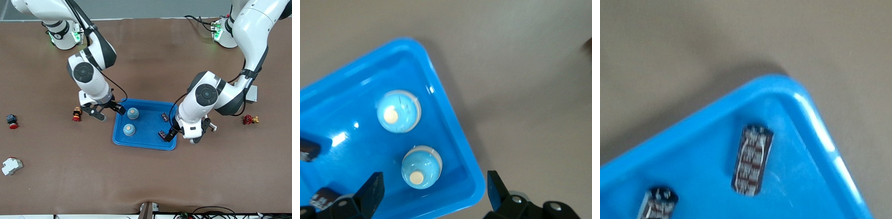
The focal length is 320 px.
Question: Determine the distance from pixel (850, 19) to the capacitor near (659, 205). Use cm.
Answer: Roughly 24.1 centimeters.

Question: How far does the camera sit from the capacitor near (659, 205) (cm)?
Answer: Roughly 28.9 centimeters.

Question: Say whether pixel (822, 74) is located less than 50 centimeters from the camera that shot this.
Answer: Yes.

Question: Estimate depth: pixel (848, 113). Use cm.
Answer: Roughly 31.1 centimeters.

